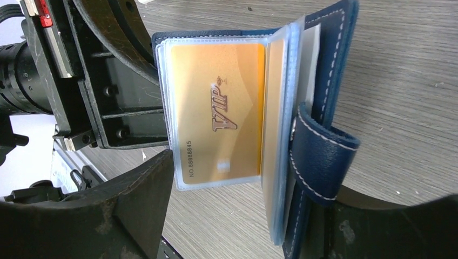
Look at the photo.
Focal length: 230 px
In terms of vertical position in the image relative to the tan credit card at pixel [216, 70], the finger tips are further down.
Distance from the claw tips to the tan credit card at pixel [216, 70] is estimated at 0.057 meters.
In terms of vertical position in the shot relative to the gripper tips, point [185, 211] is further down.
